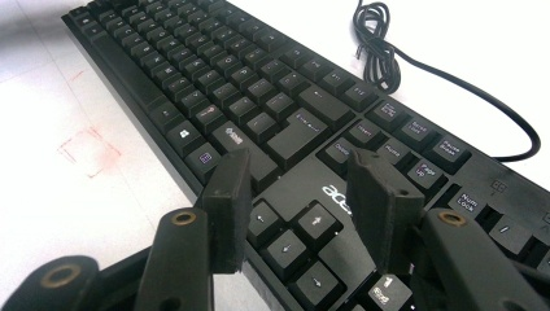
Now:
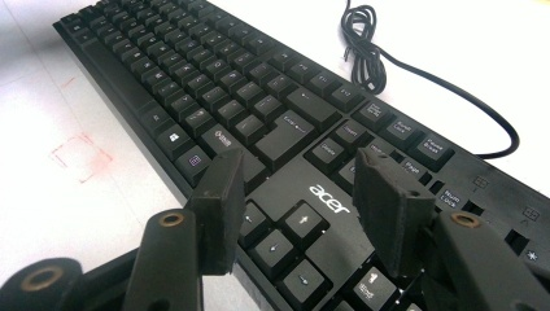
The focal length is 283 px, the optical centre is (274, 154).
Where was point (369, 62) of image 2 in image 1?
[382, 61]
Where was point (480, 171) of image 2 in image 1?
[498, 175]
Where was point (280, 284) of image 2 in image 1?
[293, 286]
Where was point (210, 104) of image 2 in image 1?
[221, 100]
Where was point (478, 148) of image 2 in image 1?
[497, 150]
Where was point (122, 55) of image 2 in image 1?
[131, 49]
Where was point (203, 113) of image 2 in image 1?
[213, 109]
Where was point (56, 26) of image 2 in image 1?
[65, 19]
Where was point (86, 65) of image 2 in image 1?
[95, 59]
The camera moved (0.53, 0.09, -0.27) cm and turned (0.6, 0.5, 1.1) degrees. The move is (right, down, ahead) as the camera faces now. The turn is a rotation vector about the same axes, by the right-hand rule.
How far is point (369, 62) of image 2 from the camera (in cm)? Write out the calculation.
In image 1: (382, 61)
Lens distortion: small
Without the rotation = (382, 61) rotated by (-0.6, -0.5, -1.1) degrees = (377, 63)
Shift in x = 377 - 369 = 8 px, too small to triangulate
Depth ≈ 21.0 cm
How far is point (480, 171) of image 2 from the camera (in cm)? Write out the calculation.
In image 1: (498, 175)
Lens distortion: small
Without the rotation = (498, 175) rotated by (-0.6, -0.5, -1.1) degrees = (495, 174)
Shift in x = 495 - 480 = 15 px
Pixels from centre = 495 - 274 = 221 px
Depth = (focal length · move right - pixels from centre · move ahead) / shift = (283 · 0.53 - 221 · (-0.27)) / 15 = (149.99 - (-59.67)) / 15 = 209.66 / 15 = 14.0 cm
